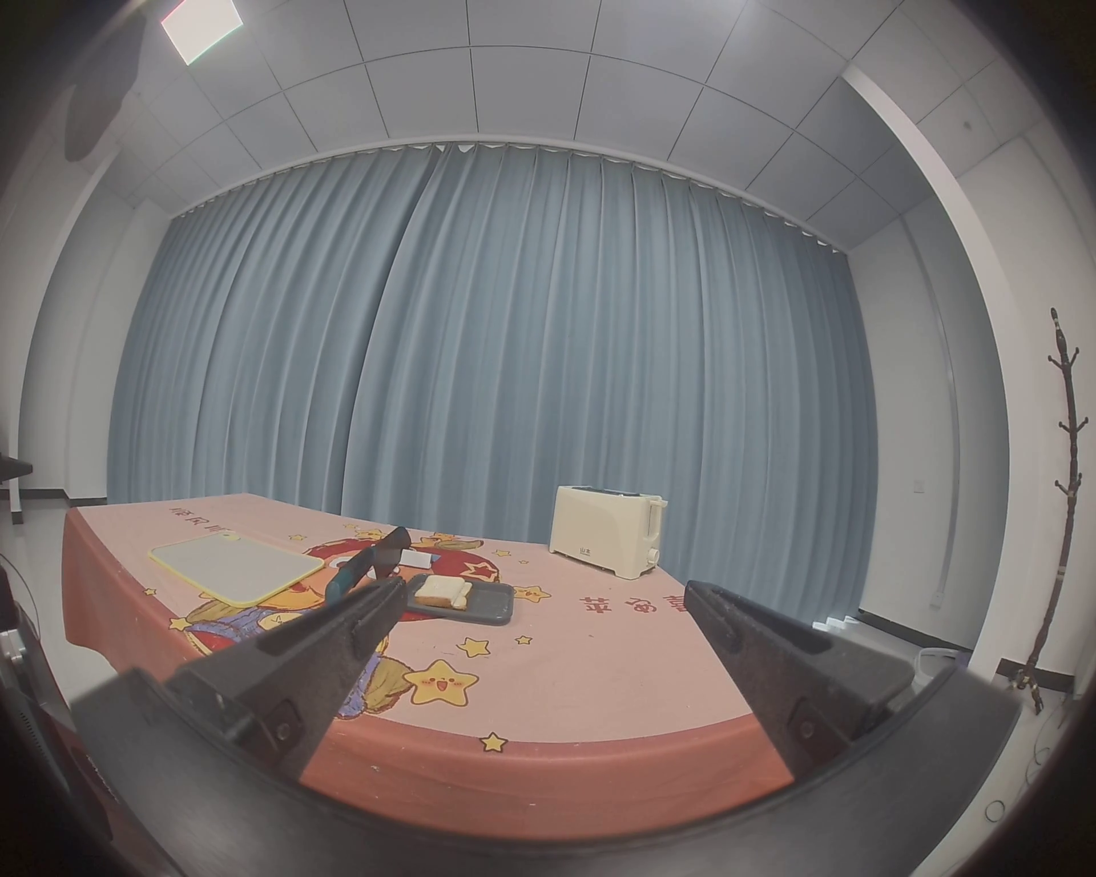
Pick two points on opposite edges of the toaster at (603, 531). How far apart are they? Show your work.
Physical size ≈ 23.9 cm
Opposite edges: (553, 524), (660, 540)
Apparent size = √((660 − 553)² + (540 − 524)²) = 108 px
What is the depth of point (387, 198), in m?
1.271
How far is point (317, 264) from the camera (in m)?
1.201
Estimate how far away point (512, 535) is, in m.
1.208
